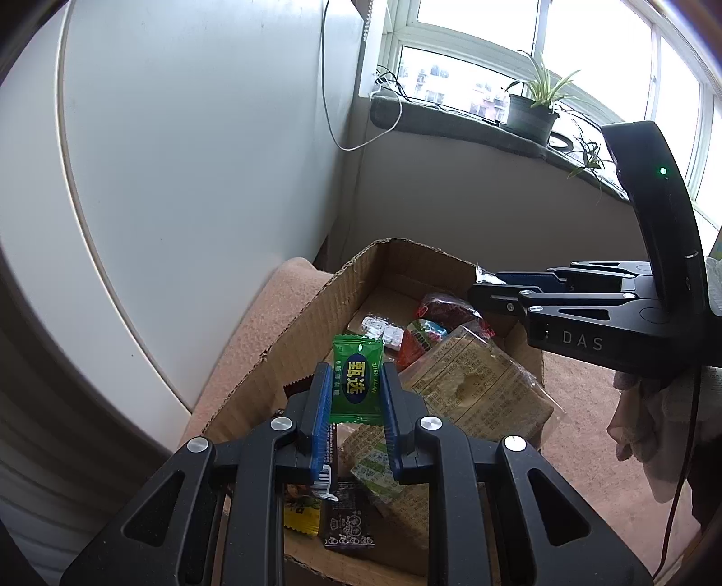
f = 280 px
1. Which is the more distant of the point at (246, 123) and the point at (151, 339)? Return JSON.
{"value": "point at (246, 123)"}
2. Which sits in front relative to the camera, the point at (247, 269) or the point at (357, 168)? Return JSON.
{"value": "point at (247, 269)"}
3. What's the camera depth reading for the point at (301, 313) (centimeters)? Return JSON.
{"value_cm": 17.9}
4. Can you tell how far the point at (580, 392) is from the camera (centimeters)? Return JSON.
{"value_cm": 22.2}
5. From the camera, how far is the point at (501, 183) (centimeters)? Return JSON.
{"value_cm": 56.9}
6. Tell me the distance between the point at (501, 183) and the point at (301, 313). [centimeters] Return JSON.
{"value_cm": 62.4}
